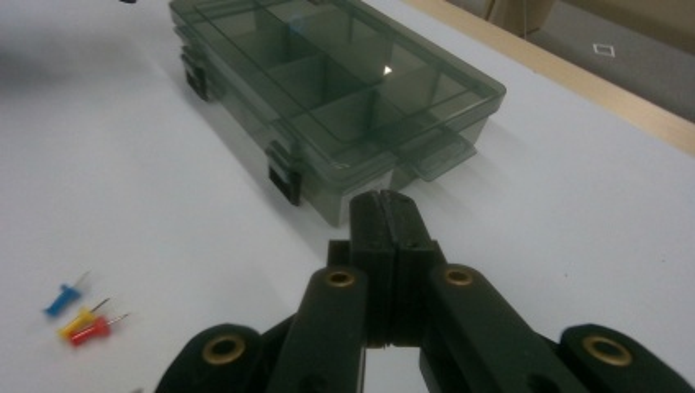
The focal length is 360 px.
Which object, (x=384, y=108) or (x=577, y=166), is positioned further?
(x=577, y=166)

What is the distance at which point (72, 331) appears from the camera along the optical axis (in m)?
0.151

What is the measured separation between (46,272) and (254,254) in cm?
9.7

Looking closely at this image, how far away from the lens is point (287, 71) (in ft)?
0.733

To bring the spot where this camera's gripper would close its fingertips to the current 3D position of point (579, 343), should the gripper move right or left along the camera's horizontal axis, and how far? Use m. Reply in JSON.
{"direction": "right", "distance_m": 0.028}

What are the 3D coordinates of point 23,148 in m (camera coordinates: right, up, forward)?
(-0.197, 0.029, 0.216)

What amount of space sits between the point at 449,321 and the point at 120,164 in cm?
22.1

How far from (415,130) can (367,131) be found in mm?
46

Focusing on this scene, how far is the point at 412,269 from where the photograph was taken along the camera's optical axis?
0.077 m

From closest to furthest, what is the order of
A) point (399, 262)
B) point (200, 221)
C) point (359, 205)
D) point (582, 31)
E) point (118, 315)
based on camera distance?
point (399, 262)
point (359, 205)
point (118, 315)
point (200, 221)
point (582, 31)

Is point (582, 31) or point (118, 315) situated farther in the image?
point (582, 31)

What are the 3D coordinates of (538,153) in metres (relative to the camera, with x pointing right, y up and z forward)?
(0.137, 0.031, 0.254)

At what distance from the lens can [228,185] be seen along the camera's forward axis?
0.211 meters

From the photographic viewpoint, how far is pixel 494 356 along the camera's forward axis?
0.168 ft

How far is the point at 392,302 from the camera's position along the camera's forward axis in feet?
0.260

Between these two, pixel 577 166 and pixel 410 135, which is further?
pixel 577 166

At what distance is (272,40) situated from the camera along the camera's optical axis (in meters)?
0.258

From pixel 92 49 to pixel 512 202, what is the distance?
0.340 m

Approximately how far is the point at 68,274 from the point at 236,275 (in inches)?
3.10

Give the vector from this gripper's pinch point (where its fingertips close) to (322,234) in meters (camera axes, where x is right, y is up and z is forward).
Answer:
(-0.023, -0.015, 0.083)

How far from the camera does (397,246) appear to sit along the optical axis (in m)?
0.078

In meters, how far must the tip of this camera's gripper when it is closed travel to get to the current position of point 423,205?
0.108

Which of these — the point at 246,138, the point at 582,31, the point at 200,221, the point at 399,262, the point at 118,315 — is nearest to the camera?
the point at 399,262

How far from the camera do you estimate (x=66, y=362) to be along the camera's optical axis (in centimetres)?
14.6

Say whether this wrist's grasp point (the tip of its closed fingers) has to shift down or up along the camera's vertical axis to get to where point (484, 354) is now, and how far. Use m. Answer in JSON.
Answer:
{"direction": "down", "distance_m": 0.016}

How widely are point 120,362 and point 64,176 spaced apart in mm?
121

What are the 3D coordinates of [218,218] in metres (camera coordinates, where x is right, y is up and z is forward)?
(-0.071, -0.012, 0.196)
